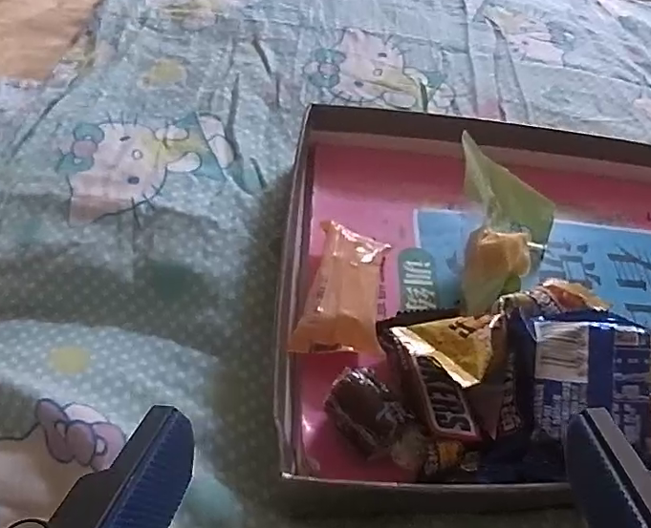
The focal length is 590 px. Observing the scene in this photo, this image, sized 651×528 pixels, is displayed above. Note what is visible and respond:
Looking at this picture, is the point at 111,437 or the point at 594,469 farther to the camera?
the point at 111,437

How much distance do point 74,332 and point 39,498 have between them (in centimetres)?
8.5

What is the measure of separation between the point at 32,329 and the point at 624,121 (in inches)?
17.05

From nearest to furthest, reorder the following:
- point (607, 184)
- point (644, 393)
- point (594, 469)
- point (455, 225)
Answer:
1. point (594, 469)
2. point (644, 393)
3. point (455, 225)
4. point (607, 184)

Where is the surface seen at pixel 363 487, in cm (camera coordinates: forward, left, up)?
(19.0, -1.2, -7.6)

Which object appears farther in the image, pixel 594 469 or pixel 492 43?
pixel 492 43

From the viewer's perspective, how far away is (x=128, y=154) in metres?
0.325

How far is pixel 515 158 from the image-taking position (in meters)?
0.356

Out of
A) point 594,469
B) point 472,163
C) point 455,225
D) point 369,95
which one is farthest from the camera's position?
point 369,95

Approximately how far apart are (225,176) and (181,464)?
9.35 inches

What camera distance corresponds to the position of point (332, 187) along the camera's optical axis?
329mm

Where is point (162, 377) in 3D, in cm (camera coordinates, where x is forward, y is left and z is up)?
(24.8, 7.1, -4.9)

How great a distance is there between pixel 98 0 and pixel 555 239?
0.414 m

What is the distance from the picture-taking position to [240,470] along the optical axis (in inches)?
8.73

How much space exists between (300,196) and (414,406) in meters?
0.131

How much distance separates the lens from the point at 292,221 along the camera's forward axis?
0.913 ft

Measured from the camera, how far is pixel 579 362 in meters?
0.207

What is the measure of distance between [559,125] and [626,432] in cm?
27.2

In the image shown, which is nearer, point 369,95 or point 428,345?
point 428,345

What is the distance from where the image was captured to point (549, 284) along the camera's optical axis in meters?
0.271

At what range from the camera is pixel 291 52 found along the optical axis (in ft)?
1.383

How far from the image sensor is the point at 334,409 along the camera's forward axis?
0.219 metres

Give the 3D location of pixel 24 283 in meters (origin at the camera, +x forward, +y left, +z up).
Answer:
(0.265, 0.149, -0.009)
